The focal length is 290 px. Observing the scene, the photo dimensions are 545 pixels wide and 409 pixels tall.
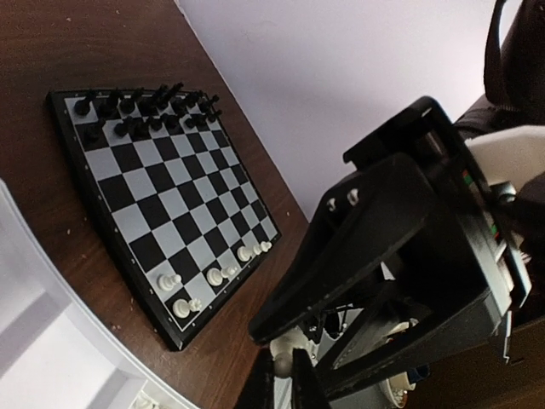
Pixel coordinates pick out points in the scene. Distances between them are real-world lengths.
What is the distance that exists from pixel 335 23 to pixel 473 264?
58.7 cm

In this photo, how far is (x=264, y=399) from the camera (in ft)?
0.206

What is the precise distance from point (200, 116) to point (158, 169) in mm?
137

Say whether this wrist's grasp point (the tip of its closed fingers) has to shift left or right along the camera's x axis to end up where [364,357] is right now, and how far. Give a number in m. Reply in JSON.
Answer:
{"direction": "right", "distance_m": 0.032}

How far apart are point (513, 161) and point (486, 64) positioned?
2.93 inches

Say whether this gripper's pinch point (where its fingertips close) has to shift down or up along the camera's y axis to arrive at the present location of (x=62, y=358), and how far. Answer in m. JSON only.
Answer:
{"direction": "down", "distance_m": 0.055}

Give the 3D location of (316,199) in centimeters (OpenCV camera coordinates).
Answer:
(8.6, -3.0, 67.3)

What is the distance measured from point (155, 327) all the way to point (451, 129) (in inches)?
10.60

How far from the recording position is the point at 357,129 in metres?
0.583

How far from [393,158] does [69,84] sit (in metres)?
0.332

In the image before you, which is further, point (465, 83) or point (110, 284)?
point (465, 83)

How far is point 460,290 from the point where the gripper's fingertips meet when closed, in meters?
0.074

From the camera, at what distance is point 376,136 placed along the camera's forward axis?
0.383ft

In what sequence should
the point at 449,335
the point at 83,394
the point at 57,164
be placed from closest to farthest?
the point at 449,335
the point at 83,394
the point at 57,164

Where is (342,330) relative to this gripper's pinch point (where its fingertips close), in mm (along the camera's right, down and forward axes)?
(129, 190, 457)

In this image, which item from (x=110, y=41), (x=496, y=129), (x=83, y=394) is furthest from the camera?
(x=110, y=41)

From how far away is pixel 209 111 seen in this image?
43.1 centimetres

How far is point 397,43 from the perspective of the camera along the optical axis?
48.3cm

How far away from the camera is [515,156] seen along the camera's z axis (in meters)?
0.077

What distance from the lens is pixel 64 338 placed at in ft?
0.522

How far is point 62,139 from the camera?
0.683ft

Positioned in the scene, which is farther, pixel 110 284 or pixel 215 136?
pixel 215 136

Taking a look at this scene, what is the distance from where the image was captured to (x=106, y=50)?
29.7 centimetres

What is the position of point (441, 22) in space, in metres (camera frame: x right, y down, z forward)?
(0.330, -0.387, 0.433)

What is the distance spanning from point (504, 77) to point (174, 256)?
0.976 feet

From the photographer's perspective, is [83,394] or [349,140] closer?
[83,394]

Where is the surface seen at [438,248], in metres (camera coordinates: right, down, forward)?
(0.061, 0.014, 0.099)
